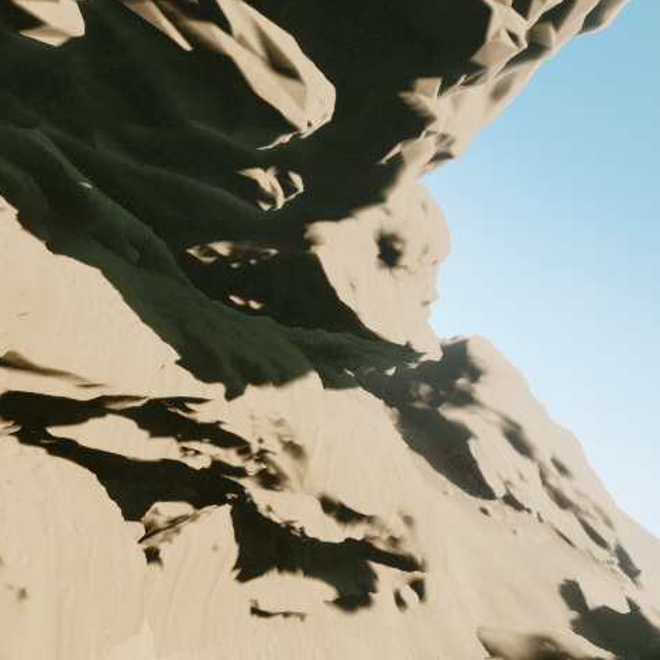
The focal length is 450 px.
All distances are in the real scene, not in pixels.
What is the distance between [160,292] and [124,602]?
41.8ft

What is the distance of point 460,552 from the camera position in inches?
1768

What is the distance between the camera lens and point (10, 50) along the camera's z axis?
35.1 ft

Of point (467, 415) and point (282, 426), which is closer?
point (282, 426)

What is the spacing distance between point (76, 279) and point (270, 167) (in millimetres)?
8329

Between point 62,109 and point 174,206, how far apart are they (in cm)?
653

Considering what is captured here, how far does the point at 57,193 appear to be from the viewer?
743 inches

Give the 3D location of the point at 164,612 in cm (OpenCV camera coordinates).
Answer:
(-579, 976, 1623)

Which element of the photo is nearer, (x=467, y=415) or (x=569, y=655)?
(x=569, y=655)

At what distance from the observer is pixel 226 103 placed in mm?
13129

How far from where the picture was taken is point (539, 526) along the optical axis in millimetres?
64226

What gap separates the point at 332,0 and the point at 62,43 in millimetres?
8862

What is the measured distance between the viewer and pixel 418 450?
6604cm

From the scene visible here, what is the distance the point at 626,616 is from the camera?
45051 mm

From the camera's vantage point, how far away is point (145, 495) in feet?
73.3

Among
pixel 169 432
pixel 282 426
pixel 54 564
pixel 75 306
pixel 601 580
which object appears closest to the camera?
pixel 54 564

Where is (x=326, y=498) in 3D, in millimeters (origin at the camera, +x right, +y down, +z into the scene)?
(-207, 7953, 22185)

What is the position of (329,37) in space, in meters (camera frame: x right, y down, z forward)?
(-0.03, -10.45, 15.38)

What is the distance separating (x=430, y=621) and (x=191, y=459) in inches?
894

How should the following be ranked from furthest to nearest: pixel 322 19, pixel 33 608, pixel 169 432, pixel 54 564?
pixel 169 432, pixel 322 19, pixel 54 564, pixel 33 608

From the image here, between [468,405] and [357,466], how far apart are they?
181ft

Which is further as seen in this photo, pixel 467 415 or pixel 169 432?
pixel 467 415

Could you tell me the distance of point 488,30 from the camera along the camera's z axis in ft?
52.2
